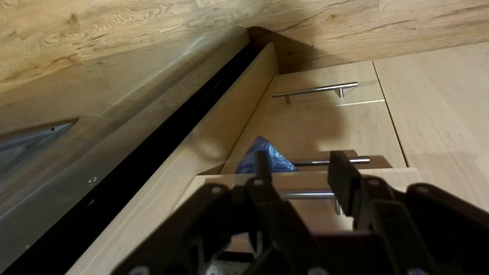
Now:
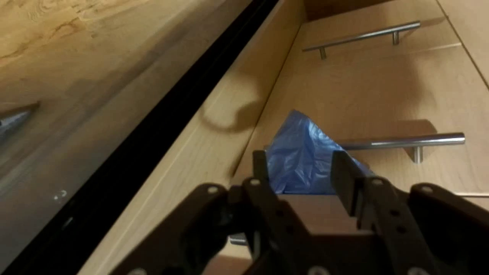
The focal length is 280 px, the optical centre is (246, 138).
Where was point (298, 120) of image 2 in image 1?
[262, 143]
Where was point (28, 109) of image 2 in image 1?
[72, 121]
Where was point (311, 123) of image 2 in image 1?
[270, 145]
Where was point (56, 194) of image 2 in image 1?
[90, 179]
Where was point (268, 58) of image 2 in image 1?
[244, 100]
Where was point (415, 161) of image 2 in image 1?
hidden
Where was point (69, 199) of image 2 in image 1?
[95, 185]
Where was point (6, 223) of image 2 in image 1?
[60, 191]
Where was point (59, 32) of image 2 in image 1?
[55, 64]
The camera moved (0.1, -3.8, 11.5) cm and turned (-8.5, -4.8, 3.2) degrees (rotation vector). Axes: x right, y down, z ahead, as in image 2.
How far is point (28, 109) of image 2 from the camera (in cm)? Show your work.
Match in image 1: (72, 121)
Lens distortion: small
Without the rotation = (72, 121) rotated by (8.5, 4.8, -3.2) degrees = (99, 89)
Disparity in x = 99 - 28 = 71 px
Pixels from centre = 99 - 246 = -147 px
Depth = (focal length * move right - pixels from centre * move ahead) / disparity = (280 * 0.1 - (-147) * 11.5) / 71 = (28 - (-1690.5)) / 71 = 1718.5 / 71 = 24.2 cm
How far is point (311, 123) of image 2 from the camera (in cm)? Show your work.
Match in image 1: (270, 145)
Lens distortion: small
Without the rotation = (270, 145) rotated by (8.5, 4.8, -3.2) degrees = (293, 101)
Disparity in y = 101 - 123 = -22 px
Pixels from centre = 101 - 138 = -37 px
Depth = (focal length * move down - pixels from centre * move ahead) / disparity = (280 * (-3.8) - (-37) * 11.5) / (-22) = (-1064 - (-425.5)) / (-22) = -638.5 / (-22) = 29.0 cm
